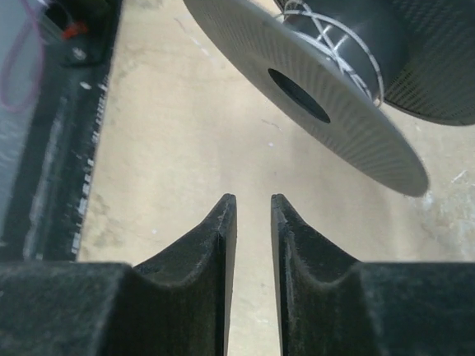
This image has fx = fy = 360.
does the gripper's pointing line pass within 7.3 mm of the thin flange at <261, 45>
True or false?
False

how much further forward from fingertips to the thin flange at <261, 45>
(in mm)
87 mm

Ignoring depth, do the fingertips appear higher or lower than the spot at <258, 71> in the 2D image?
Lower

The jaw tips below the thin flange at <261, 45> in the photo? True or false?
True

